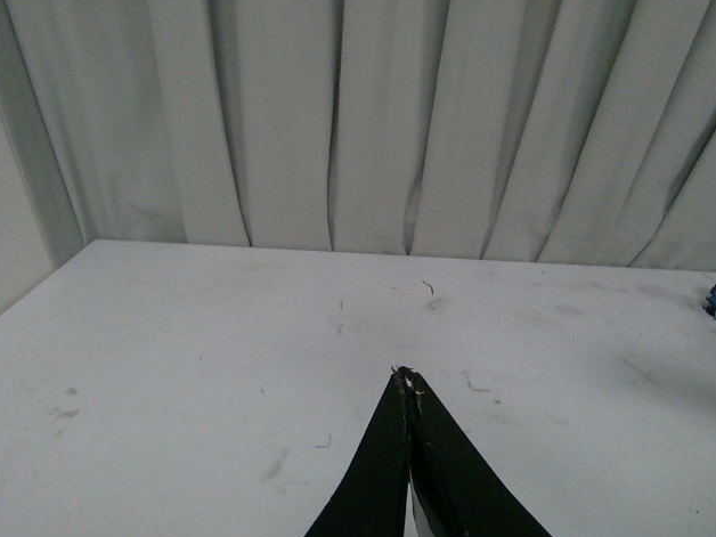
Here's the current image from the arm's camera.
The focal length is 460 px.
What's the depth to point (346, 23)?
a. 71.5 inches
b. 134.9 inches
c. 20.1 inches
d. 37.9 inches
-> c
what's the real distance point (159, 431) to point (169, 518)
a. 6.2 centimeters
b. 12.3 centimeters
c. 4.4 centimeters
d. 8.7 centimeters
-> d
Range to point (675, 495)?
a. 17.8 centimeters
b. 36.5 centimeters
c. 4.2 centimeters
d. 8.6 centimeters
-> b
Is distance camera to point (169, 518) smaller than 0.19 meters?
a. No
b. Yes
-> a
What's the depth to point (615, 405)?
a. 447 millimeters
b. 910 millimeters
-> a
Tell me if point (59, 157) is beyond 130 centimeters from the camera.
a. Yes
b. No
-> b
